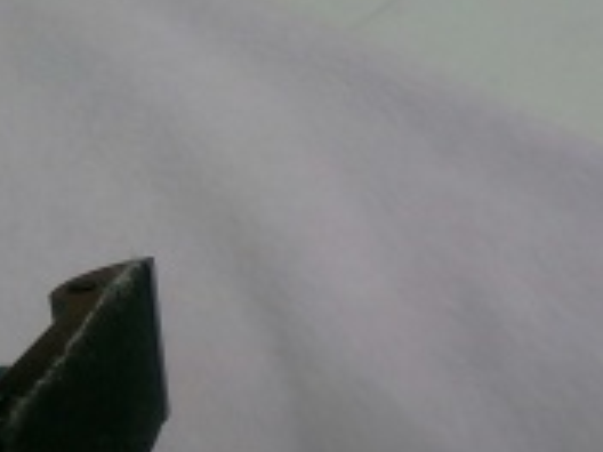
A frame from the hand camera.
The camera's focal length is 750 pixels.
<question>Tell me the distance from the camera to the surface at (179, 200).</question>
<answer>It's 223 millimeters away.</answer>
<question>How far away from the viewer does the surface at (186, 402) sit?</question>
<answer>173 millimeters.</answer>
<question>Distance of the surface at (5, 296) from the lens?</question>
<answer>It's about 204 millimeters away.</answer>
<question>What's the depth to the surface at (200, 429)?</question>
<answer>Somewhere near 167 millimeters.</answer>
<question>Does the surface at (265, 186) appear closer to the camera than the surface at (56, 368) in this picture? Answer yes or no.</question>
<answer>no</answer>
<question>I want to know how far the surface at (138, 388) is from the camera.</question>
<answer>About 96 millimeters from the camera.</answer>
